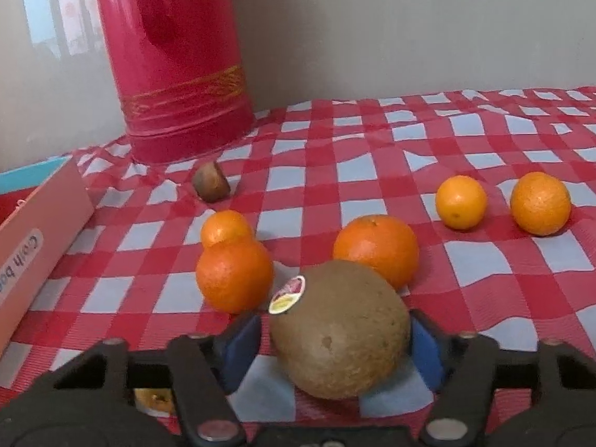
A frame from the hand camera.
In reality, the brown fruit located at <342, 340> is 1.7 inches wide.
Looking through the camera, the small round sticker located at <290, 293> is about 5.8 inches away.
